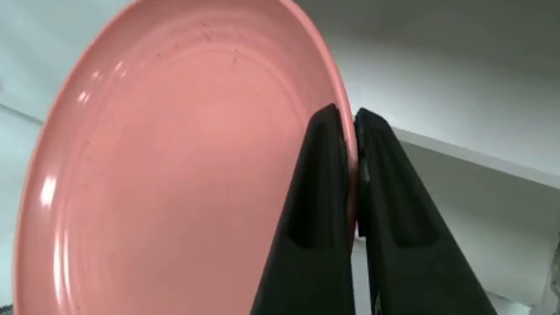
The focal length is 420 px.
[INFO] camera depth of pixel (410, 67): 31cm
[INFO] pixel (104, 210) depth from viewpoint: 18cm
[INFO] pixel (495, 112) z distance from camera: 28cm
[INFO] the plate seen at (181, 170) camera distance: 16cm
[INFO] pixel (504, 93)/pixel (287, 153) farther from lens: pixel (504, 93)
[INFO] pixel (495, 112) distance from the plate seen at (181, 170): 22cm
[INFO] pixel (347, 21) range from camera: 35cm
